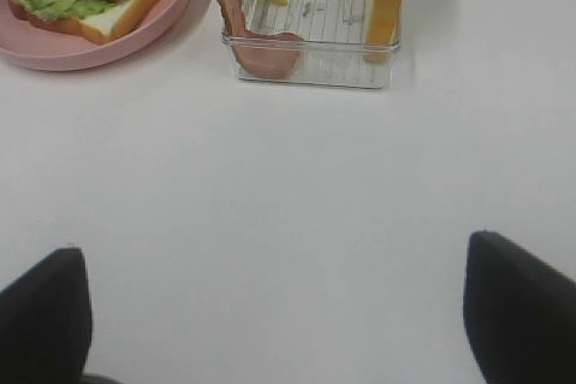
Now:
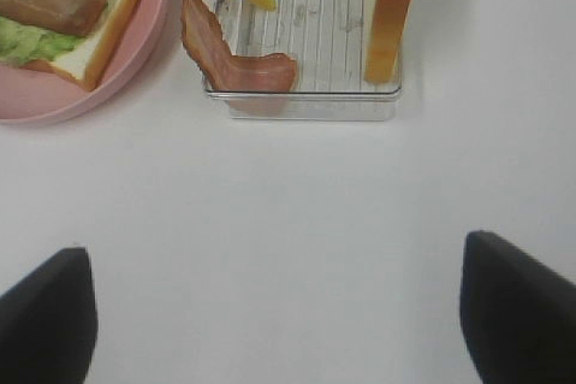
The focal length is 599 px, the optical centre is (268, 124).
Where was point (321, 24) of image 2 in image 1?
[327, 18]
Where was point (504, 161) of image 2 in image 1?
[486, 127]
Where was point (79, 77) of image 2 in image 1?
[106, 33]
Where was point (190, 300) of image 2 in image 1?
[187, 220]
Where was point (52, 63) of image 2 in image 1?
[82, 21]
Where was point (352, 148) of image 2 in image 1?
[349, 109]
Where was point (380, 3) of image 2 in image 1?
out of view
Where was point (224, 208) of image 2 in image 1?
[226, 149]
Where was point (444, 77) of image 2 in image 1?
[433, 62]
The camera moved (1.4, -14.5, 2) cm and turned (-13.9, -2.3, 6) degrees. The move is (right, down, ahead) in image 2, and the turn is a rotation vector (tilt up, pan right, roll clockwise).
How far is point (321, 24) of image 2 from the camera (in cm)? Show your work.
Same point in image 1: (327, 18)
Lens distortion: small
With the camera's turn undone = (327, 18) rotated by (13.9, 2.3, -6) degrees = (337, -150)
Parallax in y = -150 - 24 = -174 px
Pixels from centre = -150 - 124 = -274 px
Depth = (focal length * move down - pixels from centre * move ahead) / parallax = (599 * (-14.5) - (-274) * 2) / (-174) = (-8685.5 - (-548)) / (-174) = -8137.5 / (-174) = 46.8 cm
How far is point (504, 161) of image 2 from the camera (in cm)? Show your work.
Same point in image 1: (486, 127)
Lens distortion: small
With the camera's turn undone = (486, 127) rotated by (13.9, 2.3, -6) degrees = (513, -48)
Parallax in y = -48 - 161 = -209 px
Pixels from centre = -48 - 124 = -172 px
Depth = (focal length * move down - pixels from centre * move ahead) / parallax = (599 * (-14.5) - (-172) * 2) / (-209) = (-8685.5 - (-344)) / (-209) = -8341.5 / (-209) = 39.9 cm
